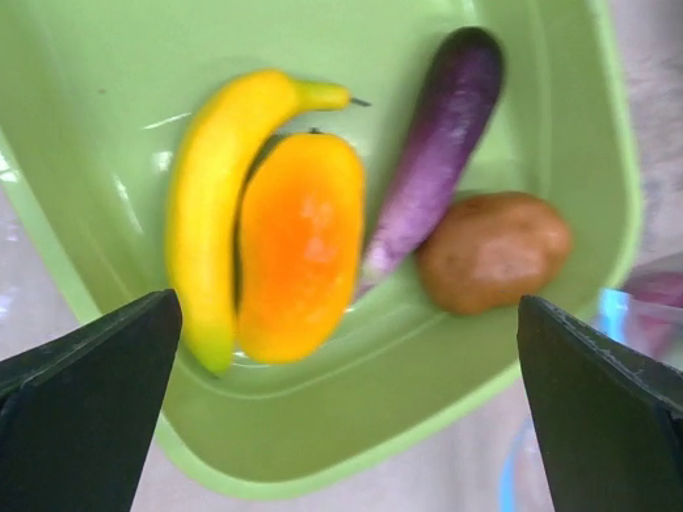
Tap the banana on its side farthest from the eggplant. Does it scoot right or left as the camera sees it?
right
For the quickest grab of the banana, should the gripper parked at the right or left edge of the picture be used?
left
